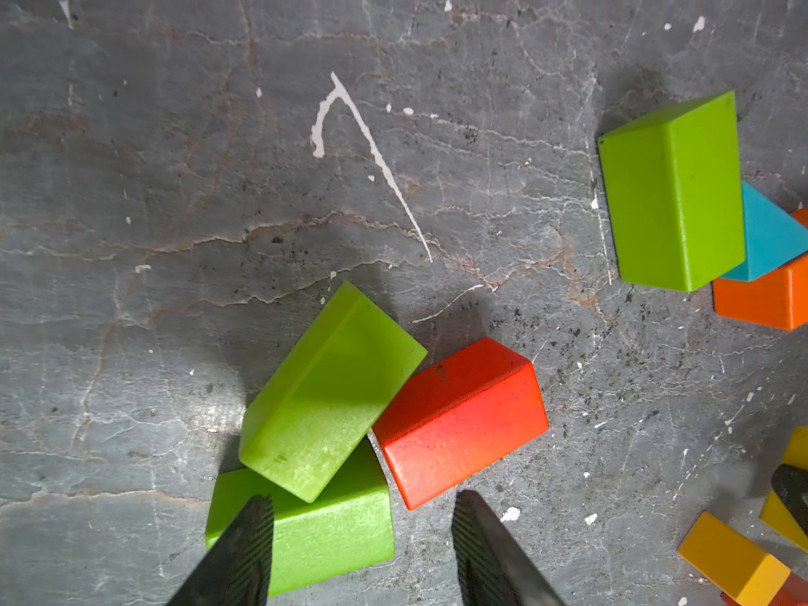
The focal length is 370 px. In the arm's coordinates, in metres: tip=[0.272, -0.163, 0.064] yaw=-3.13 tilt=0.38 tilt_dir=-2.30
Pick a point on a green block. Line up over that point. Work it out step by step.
Green block: pixel (670, 166)
Going straight down, the gripper lands at: (344, 467)
Error right in the picture ≈ 0.115 m
Error up in the picture ≈ 0.091 m
Picture right, in the arm's axes = (cos(yaw), sin(yaw)) = (cos(-3.13), sin(-3.13)) = (-1.000, -0.012)
Picture up, in the arm's axes = (-sin(yaw), cos(yaw)) = (0.012, -1.000)
Move = error right * picture right + error up * picture up = 0.115 * (-1.000, -0.012) + 0.091 * (0.012, -1.000) = (-0.114, -0.092) m
Target = tip + move = (0.272, -0.163) + (-0.114, -0.092) = (0.158, -0.255) m
Length of the move = sqrt((-0.114)^2 + (-0.092)^2) = 0.146 m
Lined up before moving (within 0.02 m)? 0.146 >= 0.02, so no
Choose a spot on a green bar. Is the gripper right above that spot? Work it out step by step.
Green bar: pixel (333, 535)
Going straight down, the gripper lands at: (344, 467)
Error right in the picture ≈ -0.004 m
Error up in the picture ≈ -0.023 m
Picture right, in the arm's axes = (cos(yaw), sin(yaw)) = (cos(-3.13), sin(-3.13)) = (-1.000, -0.012)
Picture up, in the arm's axes = (-sin(yaw), cos(yaw)) = (0.012, -1.000)
Move = error right * picture right + error up * picture up = -0.004 * (-1.000, -0.012) + (-0.023) * (0.012, -1.000) = (0.004, 0.023) m
Target = tip + move = (0.272, -0.163) + (0.004, 0.023) = (0.276, -0.140) m
Length of the move = sqrt(0.004^2 + 0.023^2) = 0.023 m
Lined up (within 0.02 m)? 0.023 >= 0.02, so no
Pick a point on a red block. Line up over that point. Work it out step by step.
Red block: pixel (468, 411)
Going straight down, the gripper lands at: (344, 467)
Error right in the picture ≈ 0.043 m
Error up in the picture ≈ 0.014 m
Picture right, in the arm's axes = (cos(yaw), sin(yaw)) = (cos(-3.13), sin(-3.13)) = (-1.000, -0.012)
Picture up, in the arm's axes = (-sin(yaw), cos(yaw)) = (0.012, -1.000)
Move = error right * picture right + error up * picture up = 0.043 * (-1.000, -0.012) + 0.014 * (0.012, -1.000) = (-0.043, -0.015) m
Target = tip + move = (0.272, -0.163) + (-0.043, -0.015) = (0.229, -0.178) m
Length of the move = sqrt((-0.043)^2 + (-0.015)^2) = 0.046 m
Lined up before moving (within 0.02 m)? 0.046 >= 0.02, so no
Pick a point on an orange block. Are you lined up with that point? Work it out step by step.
Orange block: pixel (783, 300)
Going straight down, the gripper lands at: (344, 467)
Error right in the picture ≈ 0.190 m
Error up in the picture ≈ 0.044 m
Picture right, in the arm's axes = (cos(yaw), sin(yaw)) = (cos(-3.13), sin(-3.13)) = (-1.000, -0.012)
Picture up, in the arm's axes = (-sin(yaw), cos(yaw)) = (0.012, -1.000)
Move = error right * picture right + error up * picture up = 0.190 * (-1.000, -0.012) + 0.044 * (0.012, -1.000) = (-0.189, -0.046) m
Target = tip + move = (0.272, -0.163) + (-0.189, -0.046) = (0.083, -0.209) m
Length of the move = sqrt((-0.189)^2 + (-0.046)^2) = 0.195 m
Lined up (within 0.02 m)? 0.195 >= 0.02, so no
